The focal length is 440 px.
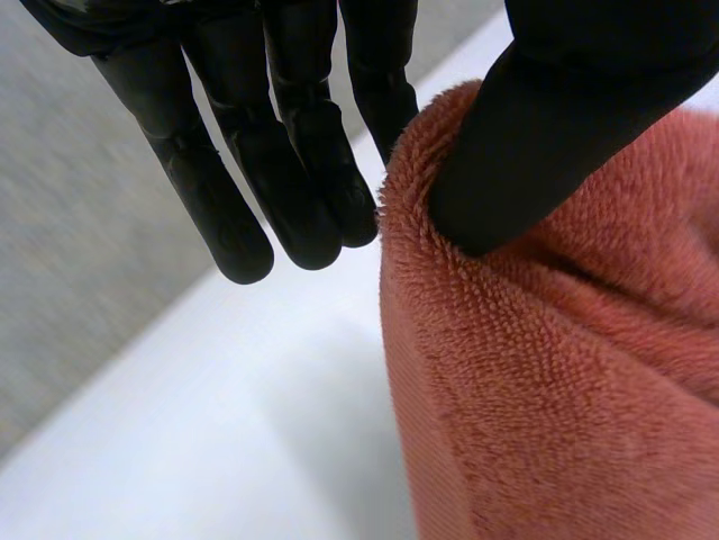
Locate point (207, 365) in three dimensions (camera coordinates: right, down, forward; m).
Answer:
(-0.153, 0.091, 0.438)

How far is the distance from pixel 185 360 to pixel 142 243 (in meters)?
0.191

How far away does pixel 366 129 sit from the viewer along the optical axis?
707 millimetres

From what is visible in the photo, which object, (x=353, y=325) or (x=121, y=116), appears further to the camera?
(x=121, y=116)

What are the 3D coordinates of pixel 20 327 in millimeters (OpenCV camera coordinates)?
(-402, 64, 517)

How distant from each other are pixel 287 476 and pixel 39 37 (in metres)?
0.518

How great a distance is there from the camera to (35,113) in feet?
1.575

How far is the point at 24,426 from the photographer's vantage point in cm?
54.3

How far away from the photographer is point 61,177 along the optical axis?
1.659ft

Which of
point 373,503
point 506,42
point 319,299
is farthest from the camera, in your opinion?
point 506,42

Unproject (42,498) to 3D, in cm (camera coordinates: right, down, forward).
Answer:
(-31.1, 22.0, 42.7)

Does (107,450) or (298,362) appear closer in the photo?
(298,362)

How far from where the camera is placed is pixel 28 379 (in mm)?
533

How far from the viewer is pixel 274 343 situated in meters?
0.402

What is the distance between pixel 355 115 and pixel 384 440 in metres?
0.555

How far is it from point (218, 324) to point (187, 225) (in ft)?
0.585

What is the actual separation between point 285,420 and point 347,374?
0.057 meters

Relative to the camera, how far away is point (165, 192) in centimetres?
57.1

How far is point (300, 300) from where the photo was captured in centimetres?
43.2

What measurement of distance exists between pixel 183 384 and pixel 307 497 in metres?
0.225

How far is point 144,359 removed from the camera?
530mm

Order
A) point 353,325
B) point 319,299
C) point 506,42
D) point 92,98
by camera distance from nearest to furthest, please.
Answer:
point 353,325, point 319,299, point 92,98, point 506,42

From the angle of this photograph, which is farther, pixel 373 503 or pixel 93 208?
pixel 93 208
